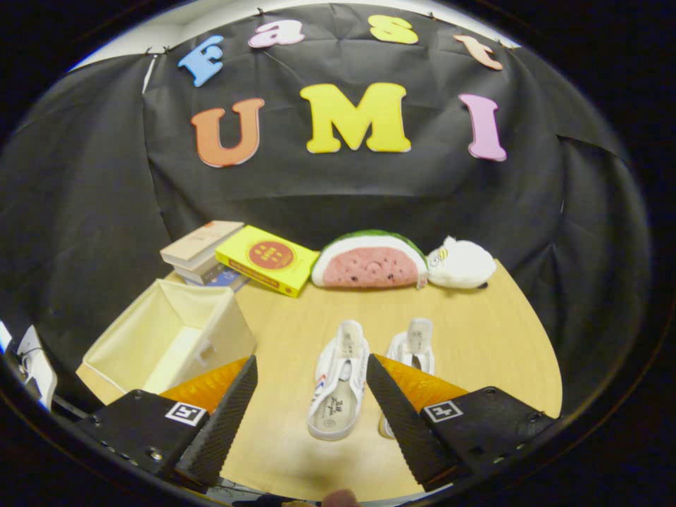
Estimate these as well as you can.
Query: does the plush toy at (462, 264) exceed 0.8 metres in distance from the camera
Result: no
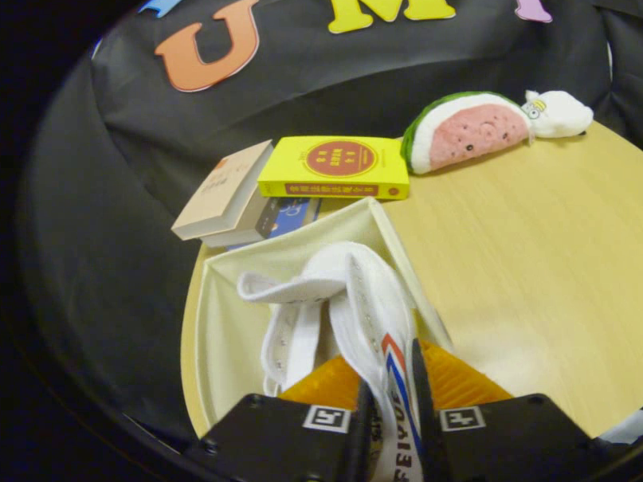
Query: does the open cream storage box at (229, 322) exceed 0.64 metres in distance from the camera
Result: no
